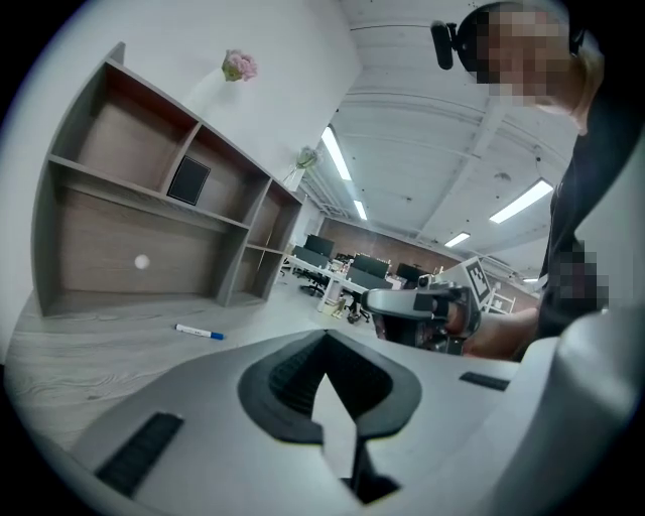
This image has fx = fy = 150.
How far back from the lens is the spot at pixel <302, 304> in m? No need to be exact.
2.8 meters
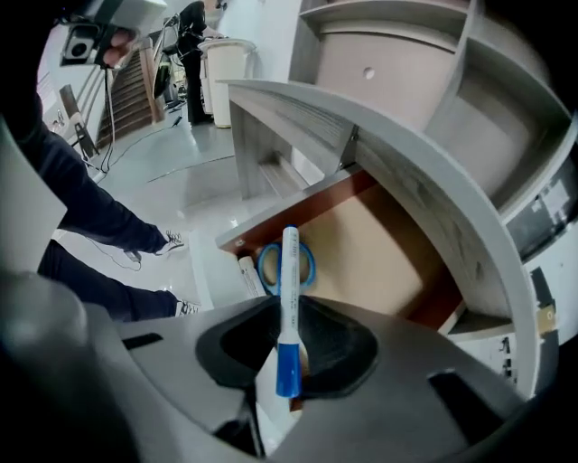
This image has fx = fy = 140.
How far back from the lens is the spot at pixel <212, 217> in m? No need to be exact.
0.7 meters
